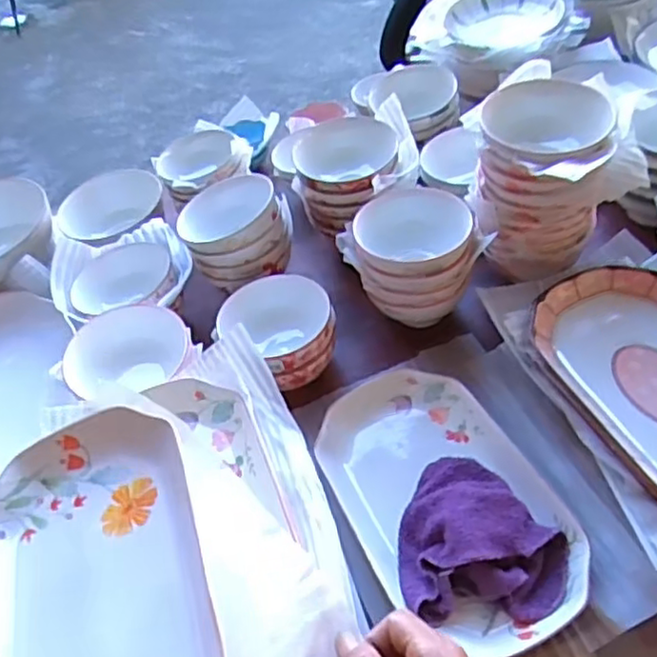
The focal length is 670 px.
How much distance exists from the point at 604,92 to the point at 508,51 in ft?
1.050

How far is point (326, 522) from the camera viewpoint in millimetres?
510

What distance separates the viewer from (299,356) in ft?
2.284

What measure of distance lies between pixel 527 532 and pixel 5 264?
0.738 metres

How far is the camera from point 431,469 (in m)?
0.636

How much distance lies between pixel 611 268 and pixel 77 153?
1.960m

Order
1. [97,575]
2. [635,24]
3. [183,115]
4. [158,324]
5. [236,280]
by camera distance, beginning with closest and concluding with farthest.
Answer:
[97,575] < [158,324] < [236,280] < [635,24] < [183,115]

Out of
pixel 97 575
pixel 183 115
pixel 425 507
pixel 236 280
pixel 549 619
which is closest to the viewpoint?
pixel 97 575

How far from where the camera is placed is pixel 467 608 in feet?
1.876

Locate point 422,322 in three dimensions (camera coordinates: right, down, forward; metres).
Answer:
(0.110, -0.007, 0.784)

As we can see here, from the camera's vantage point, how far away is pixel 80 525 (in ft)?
1.634

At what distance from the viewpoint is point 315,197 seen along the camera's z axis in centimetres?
78.4

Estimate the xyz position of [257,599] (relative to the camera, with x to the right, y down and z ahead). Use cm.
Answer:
(-4.4, 16.9, 41.8)

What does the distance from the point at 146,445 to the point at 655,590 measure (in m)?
0.425

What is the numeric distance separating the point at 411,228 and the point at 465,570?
1.167 ft

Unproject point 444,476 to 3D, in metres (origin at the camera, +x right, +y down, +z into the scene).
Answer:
(0.108, 0.139, 0.625)

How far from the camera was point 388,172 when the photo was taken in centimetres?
79.9

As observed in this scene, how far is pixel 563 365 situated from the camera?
25.56 inches

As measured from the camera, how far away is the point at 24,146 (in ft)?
7.293

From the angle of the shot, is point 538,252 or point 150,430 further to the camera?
point 538,252

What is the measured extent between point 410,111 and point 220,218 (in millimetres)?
321

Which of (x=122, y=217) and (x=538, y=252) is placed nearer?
(x=538, y=252)

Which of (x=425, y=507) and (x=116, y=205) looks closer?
(x=425, y=507)
